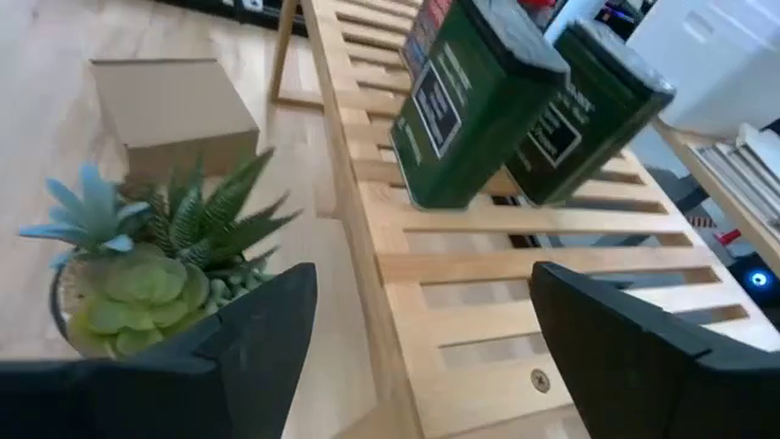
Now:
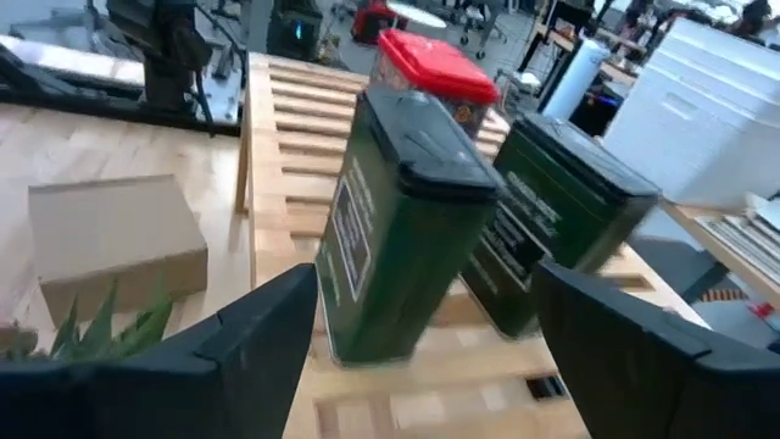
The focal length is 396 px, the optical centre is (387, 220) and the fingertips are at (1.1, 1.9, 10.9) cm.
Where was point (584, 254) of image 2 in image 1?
[604, 141]
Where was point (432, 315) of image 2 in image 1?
[489, 179]
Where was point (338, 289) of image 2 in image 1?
[419, 152]
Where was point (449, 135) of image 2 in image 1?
[528, 30]
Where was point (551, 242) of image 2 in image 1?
[582, 128]
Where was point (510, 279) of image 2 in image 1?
[543, 159]
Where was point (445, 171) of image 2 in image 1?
[534, 56]
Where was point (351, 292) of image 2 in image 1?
[435, 152]
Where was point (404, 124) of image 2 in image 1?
[498, 16]
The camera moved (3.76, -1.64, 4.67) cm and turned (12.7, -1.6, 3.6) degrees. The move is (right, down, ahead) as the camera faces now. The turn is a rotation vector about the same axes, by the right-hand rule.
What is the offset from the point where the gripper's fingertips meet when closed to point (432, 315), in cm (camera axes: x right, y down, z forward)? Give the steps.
In image 1: (489, 179)
Lens distortion: small
Corrected for the turn = (489, 179) rotated by (-12.7, 1.6, -3.6) degrees = (501, 260)
Parallax in x = 501 − 432 = 69 px
Pixels from centre = 501 − 387 = 114 px
Depth = (focal length × move right − pixels from centre × move ahead) / parallax = (396 × 3.76 − 114 × 4.67) / 69 = (1488.96 − 532.38) / 69 = 956.58 / 69 = 13.9 cm
Right of the camera = (x − centre x) × depth / focal length = (432 − 387) × 13.9 / 396 = 1.6 cm
Down from the camera = (y − centre y) × depth / focal length = (315 − 220) × 13.9 / 396 = 3.3 cm
From the fingertips = (right, down, depth) − fingertips = (1.6, 3.3, 13.9) − (1.1, 1.9, 10.9) = (0.5, 1.4, 3.0) cm
Between the fingers? no
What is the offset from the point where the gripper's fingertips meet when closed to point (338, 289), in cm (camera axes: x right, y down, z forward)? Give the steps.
In image 1: (419, 152)
Lens distortion: small
Corrected for the turn = (419, 152) rotated by (-12.7, 1.6, -3.6) degrees = (428, 238)
Parallax in x = 428 − 338 = 90 px
Pixels from centre = 428 − 387 = 41 px
Depth = (focal length × move right − pixels from centre × move ahead) / parallax = (396 × 3.76 − 41 × 4.67) / 90 = (1488.96 − 191.47) / 90 = 1297.49 / 90 = 14.4 cm
Right of the camera = (x − centre x) × depth / focal length = (338 − 387) × 14.4 / 396 = -1.8 cm
Down from the camera = (y − centre y) × depth / focal length = (289 − 220) × 14.4 / 396 = 2.5 cm
From the fingertips = (right, down, depth) − fingertips = (-1.8, 2.5, 14.4) − (1.1, 1.9, 10.9) = (-2.9, 0.6, 3.5) cm
Between the fingers? no
